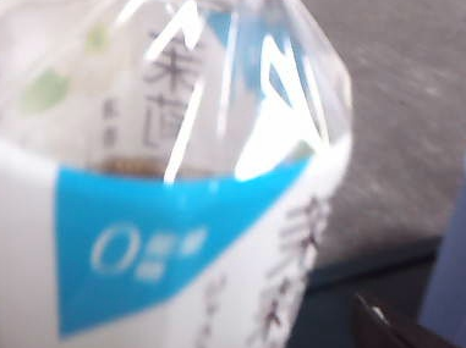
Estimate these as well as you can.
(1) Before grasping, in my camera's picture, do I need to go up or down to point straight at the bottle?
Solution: It has to go up to point at the bottle.
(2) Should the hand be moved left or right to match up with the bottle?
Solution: That's left.
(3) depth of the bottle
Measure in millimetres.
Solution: About 220 millimeters.
